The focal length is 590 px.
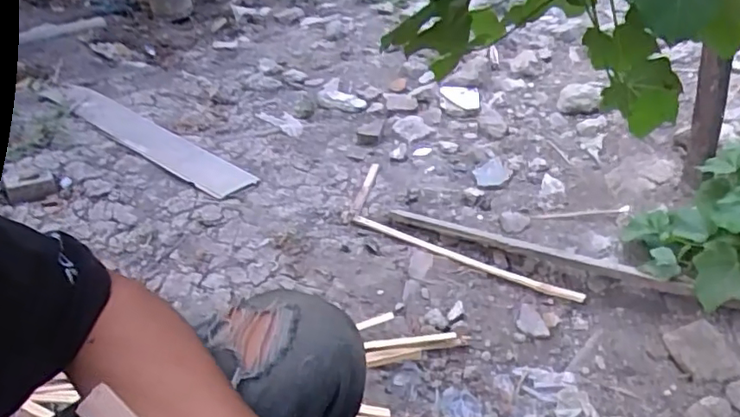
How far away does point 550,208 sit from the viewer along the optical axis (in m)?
1.31

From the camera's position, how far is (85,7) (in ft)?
7.37

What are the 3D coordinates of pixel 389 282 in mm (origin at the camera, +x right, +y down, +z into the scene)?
(38, 145, 1156)

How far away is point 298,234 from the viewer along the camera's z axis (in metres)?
1.24

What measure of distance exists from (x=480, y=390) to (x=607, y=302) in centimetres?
30.5

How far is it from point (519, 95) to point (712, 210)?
77.0 cm

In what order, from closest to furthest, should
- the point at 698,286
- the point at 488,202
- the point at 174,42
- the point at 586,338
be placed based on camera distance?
the point at 698,286
the point at 586,338
the point at 488,202
the point at 174,42

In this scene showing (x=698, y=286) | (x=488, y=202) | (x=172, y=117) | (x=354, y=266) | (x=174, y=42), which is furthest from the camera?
(x=174, y=42)

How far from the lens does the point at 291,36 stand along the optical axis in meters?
1.97

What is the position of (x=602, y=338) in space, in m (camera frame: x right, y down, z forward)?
(0.410, 0.229, 1.039)

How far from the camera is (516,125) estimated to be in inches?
60.21

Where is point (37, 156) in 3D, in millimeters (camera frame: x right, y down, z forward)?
(-757, -119, 1344)

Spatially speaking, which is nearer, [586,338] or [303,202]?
[586,338]

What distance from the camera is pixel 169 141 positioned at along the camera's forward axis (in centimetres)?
148.5

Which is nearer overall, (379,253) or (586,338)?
(586,338)

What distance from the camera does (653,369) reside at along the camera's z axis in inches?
38.87

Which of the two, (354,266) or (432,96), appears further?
(432,96)

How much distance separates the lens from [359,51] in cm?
185.5

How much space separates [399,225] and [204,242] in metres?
0.41

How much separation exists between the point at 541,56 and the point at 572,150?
440 mm

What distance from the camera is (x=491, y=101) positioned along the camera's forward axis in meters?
1.62

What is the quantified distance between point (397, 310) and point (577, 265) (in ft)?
1.15

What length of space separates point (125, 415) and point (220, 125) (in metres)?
1.34
